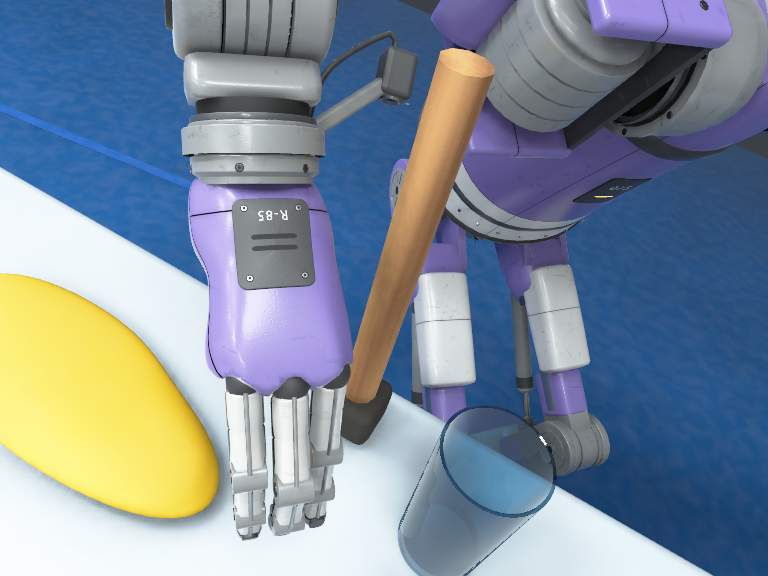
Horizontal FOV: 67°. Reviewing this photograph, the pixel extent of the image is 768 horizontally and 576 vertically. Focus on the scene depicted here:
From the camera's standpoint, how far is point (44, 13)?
2349mm

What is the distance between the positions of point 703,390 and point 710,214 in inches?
41.11

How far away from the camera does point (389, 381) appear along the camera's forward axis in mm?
1457

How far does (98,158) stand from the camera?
1.802 meters

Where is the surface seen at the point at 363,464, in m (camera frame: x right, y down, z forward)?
(-0.015, 0.132, 0.435)

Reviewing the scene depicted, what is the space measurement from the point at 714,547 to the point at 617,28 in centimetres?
139.9

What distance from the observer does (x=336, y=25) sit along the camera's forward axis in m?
2.915

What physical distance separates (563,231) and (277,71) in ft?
2.104

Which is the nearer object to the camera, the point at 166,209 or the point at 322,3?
the point at 322,3

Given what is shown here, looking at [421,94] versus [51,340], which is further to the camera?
[421,94]

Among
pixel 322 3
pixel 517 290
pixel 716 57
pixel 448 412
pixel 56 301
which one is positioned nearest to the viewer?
pixel 322 3

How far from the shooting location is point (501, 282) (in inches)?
71.61

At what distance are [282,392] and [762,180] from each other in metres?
3.161

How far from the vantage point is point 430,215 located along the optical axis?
0.982 feet

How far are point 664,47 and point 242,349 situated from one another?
349 millimetres

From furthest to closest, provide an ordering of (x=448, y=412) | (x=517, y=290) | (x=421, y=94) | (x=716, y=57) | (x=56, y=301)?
(x=421, y=94) → (x=517, y=290) → (x=448, y=412) → (x=56, y=301) → (x=716, y=57)

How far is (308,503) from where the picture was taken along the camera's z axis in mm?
292

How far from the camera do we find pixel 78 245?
1.713ft

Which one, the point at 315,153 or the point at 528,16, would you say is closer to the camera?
the point at 315,153

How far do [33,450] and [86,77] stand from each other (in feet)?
6.930

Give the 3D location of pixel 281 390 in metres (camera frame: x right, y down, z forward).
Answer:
(-0.045, 0.045, 0.254)

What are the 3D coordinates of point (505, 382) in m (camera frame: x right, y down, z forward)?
(0.321, 0.249, 1.539)

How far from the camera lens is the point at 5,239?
20.01 inches
